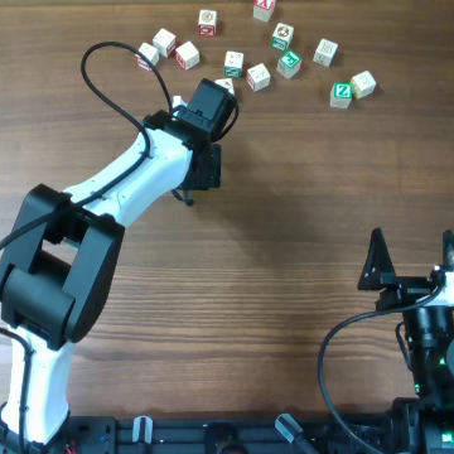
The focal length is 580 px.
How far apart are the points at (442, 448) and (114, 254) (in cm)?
41.6
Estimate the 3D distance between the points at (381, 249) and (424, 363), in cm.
14.3
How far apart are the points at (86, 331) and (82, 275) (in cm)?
7.0
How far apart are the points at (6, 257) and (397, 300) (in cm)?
45.0
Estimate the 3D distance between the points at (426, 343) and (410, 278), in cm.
7.8
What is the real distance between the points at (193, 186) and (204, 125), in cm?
14.1
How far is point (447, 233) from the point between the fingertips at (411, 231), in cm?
4.8
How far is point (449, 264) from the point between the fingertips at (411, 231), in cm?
6.6
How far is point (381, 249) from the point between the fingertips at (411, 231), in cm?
6.9
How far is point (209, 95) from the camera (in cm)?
73.1
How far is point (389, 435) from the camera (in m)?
0.708
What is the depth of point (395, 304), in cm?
70.4
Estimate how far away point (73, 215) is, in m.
0.526
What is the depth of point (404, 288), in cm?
67.8
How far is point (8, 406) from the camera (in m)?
0.657
